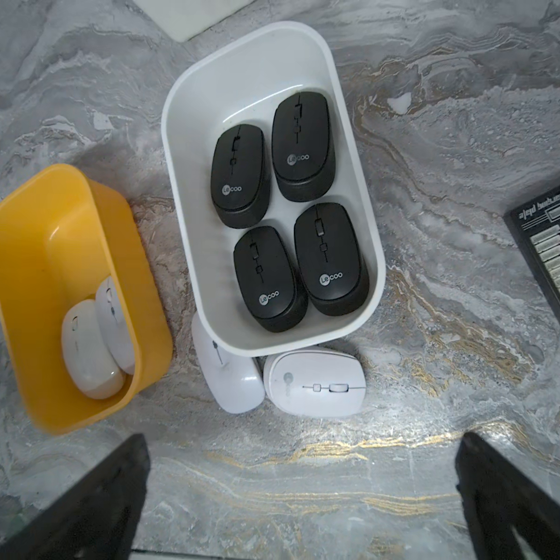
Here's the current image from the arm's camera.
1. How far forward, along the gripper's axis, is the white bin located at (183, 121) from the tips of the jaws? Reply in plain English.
The forward distance from the fingertips along the approach axis to the white bin located at (183, 121) is 26.2 centimetres.
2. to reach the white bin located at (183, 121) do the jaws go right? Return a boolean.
false
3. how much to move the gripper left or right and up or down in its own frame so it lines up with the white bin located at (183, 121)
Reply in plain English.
Aligning the claw with the white bin located at (183, 121) in the tool frame takes 11.9 centimetres left and 7.6 centimetres up.
